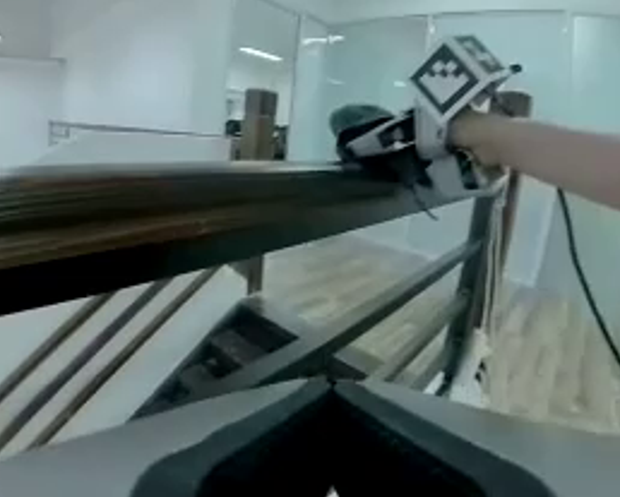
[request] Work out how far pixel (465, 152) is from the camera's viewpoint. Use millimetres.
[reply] 341 millimetres.
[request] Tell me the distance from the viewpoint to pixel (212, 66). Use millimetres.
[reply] 2718 millimetres.
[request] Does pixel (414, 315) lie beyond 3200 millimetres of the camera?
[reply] Nope.
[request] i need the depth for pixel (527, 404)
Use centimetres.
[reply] 142.6 centimetres.
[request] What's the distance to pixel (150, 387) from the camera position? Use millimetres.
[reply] 1834 millimetres.
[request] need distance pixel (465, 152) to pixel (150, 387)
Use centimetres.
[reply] 199.3 centimetres.
